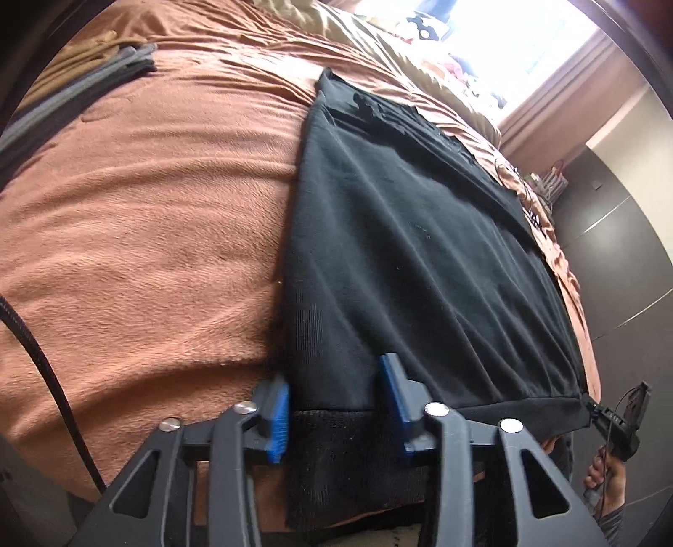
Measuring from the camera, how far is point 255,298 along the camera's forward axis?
11.6cm

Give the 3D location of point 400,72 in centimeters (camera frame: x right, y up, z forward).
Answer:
(25.4, 89.2, 75.3)

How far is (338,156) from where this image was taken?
7.93 inches

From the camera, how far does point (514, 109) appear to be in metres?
1.096

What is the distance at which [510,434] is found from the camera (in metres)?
0.061

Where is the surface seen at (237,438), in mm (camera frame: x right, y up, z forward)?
(-29, -42, 62)

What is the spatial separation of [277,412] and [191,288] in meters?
0.067

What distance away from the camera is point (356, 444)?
9.9cm

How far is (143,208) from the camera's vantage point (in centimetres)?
10.8

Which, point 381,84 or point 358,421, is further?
point 381,84

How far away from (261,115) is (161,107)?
0.104 meters

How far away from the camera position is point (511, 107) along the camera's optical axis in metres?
1.116

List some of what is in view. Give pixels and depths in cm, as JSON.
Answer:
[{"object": "black sweatshirt", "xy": [412, 261], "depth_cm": 16.5}, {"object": "brown bed blanket", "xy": [139, 235], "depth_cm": 10.0}]

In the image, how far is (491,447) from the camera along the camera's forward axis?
0.204 ft

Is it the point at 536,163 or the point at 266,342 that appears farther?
the point at 536,163

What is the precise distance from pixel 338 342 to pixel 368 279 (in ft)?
0.155

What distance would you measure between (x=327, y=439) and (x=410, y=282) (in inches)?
4.13

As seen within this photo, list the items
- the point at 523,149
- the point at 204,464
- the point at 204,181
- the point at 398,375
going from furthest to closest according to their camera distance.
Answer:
the point at 523,149 → the point at 204,181 → the point at 398,375 → the point at 204,464
